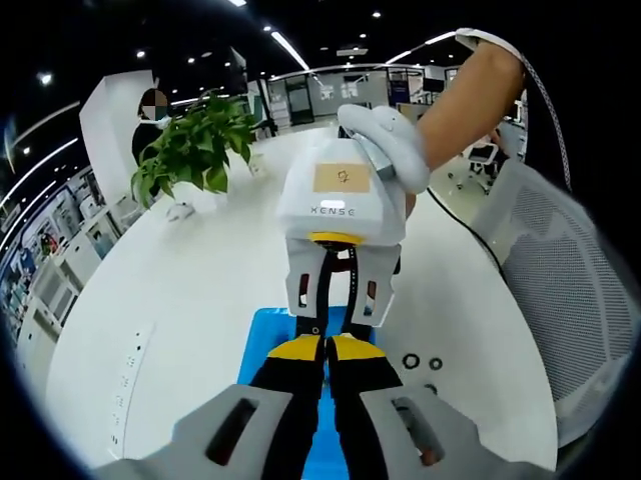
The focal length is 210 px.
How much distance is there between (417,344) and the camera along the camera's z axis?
20.0 centimetres

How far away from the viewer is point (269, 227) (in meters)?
0.43

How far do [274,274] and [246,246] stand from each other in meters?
0.11

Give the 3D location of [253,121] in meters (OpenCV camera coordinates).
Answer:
(-0.202, -0.343, 0.512)

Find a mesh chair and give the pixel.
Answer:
(561,301)

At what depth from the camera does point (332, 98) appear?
508.2 cm

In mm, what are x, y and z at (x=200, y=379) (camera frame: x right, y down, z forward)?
(-155, 174, 189)

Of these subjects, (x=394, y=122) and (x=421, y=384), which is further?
(x=421, y=384)

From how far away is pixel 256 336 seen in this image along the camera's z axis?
0.19 meters

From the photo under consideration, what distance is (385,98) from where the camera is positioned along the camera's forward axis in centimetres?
484.4

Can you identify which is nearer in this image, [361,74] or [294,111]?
[361,74]

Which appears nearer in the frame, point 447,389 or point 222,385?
point 447,389

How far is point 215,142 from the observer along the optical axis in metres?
0.41

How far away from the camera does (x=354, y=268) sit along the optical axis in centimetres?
15.4

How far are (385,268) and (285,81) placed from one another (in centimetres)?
666.9

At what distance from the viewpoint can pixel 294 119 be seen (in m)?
5.51

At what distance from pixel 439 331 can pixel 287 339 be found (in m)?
0.18

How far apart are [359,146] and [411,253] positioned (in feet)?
0.83
